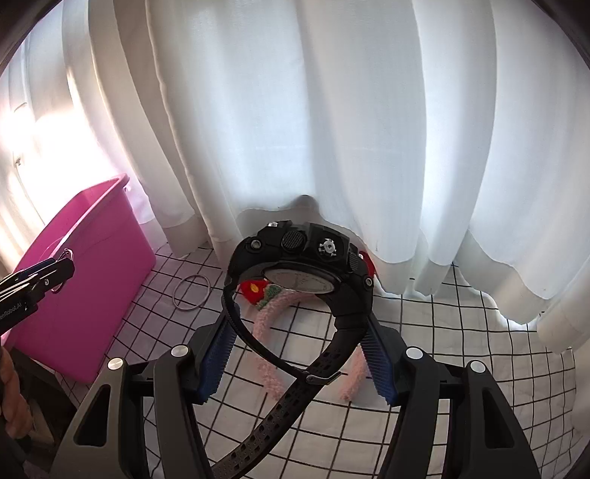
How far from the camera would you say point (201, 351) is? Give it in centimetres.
7 centimetres
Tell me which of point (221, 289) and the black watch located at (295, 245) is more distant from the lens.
point (221, 289)
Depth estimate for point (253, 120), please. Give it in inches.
10 inches
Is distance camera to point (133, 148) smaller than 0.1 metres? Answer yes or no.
no
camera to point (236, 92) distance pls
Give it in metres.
0.22 metres
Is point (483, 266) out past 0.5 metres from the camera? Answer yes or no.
no
